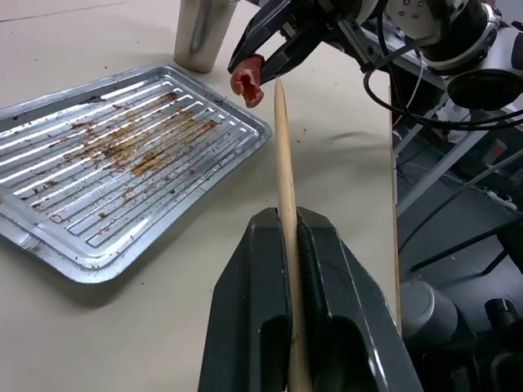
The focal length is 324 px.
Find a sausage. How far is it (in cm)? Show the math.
Location: (247, 81)
Opposite edges: (246, 106), (247, 57)
Span in the image = sqrt((247 - 246)^2 + (106 - 57)^2) = 49 px
Real span ≈ 2.9 cm
Depth = focal length * real span / span in the image = 324 * 2.9 / 49 = 19.2 cm
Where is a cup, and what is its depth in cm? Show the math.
Location: (198, 34)
Opposite edges: (176, 31), (224, 37)
Span in the image = sqrt((224 - 176)^2 + (37 - 31)^2) = 48 px
Real span ≈ 5.2 cm
Depth = focal length * real span / span in the image = 324 * 5.2 / 48 = 35.1 cm
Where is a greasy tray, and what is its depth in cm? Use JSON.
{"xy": [123, 155], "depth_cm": 23.5}
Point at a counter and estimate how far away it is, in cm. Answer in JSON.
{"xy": [164, 303], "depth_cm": 17.5}
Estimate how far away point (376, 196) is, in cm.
33.8
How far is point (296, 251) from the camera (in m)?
0.079
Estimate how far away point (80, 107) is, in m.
0.253
